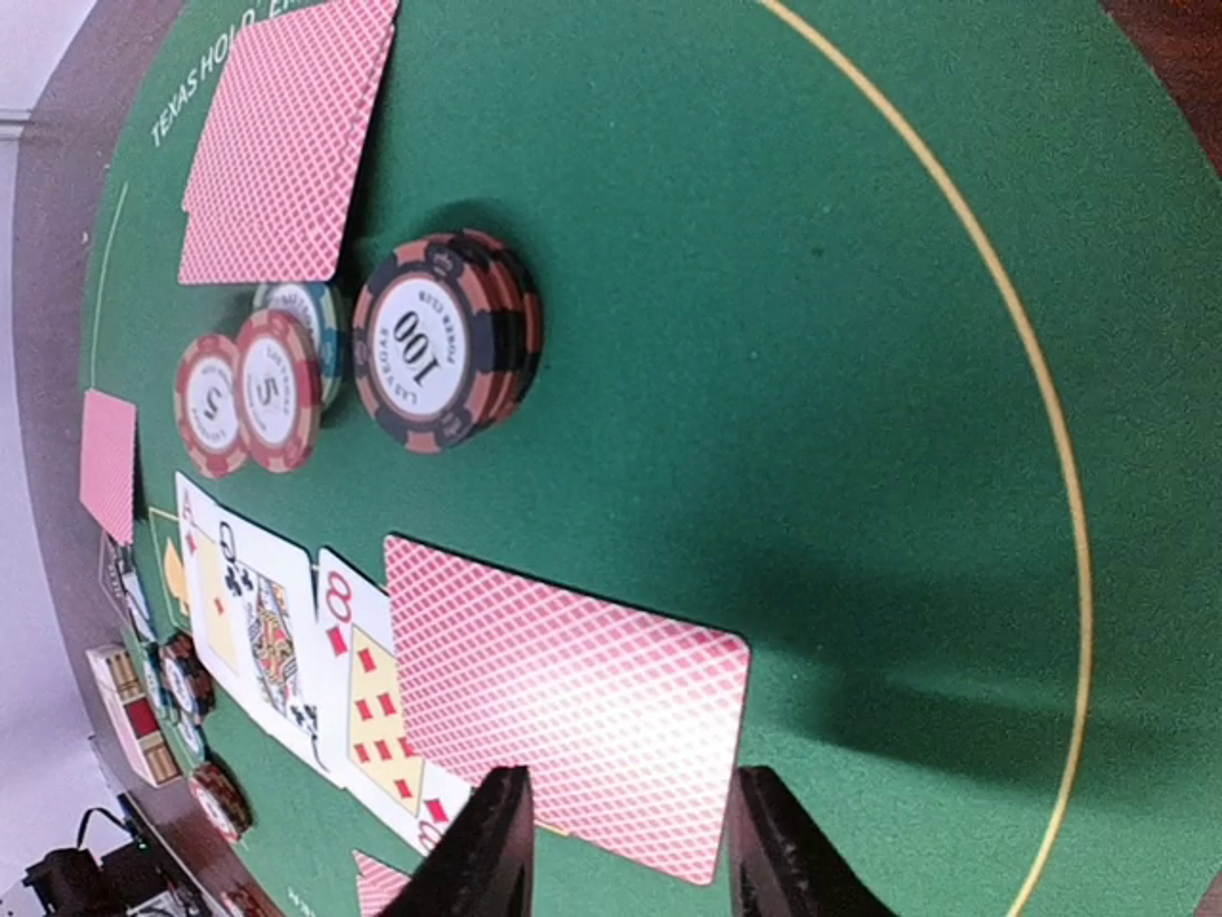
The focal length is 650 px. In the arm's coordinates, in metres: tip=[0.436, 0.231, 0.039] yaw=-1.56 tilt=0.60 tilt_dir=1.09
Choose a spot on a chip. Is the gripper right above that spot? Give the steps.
Chip: at (205, 400)
Where the gripper would land: (693, 734)
Gap right in the image ~ -0.141 m
Gap up in the image ~ 0.062 m
Image right, in the arm's axes = (cos(yaw), sin(yaw)) = (cos(-1.56), sin(-1.56)) = (0.011, -1.000)
Image up, in the arm's axes = (-sin(yaw), cos(yaw)) = (1.000, 0.011)
Move = gap right * image right + gap up * image up = -0.141 * (0.011, -1.000) + 0.062 * (1.000, 0.011) = (0.060, 0.142) m
New position = tip + move = (0.436, 0.231) + (0.060, 0.142) = (0.496, 0.373) m
Distance to move = sqrt(0.060**2 + 0.142**2) = 0.154 m
Lined up (within 0.02 m)? 0.154 >= 0.02, so no
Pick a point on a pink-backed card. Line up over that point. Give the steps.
Pink-backed card: at (107, 425)
Where the gripper would land: (693, 734)
Gap right in the image ~ -0.299 m
Gap up in the image ~ 0.051 m
Image right, in the arm's axes = (cos(yaw), sin(yaw)) = (cos(-1.56), sin(-1.56)) = (0.011, -1.000)
Image up, in the arm's axes = (-sin(yaw), cos(yaw)) = (1.000, 0.011)
Move = gap right * image right + gap up * image up = -0.299 * (0.011, -1.000) + 0.051 * (1.000, 0.011) = (0.048, 0.300) m
New position = tip + move = (0.436, 0.231) + (0.048, 0.300) = (0.484, 0.531) m
Distance to move = sqrt(0.048**2 + 0.300**2) = 0.304 m
Already lined up (within 0.02 m)? 0.304 >= 0.02, so no
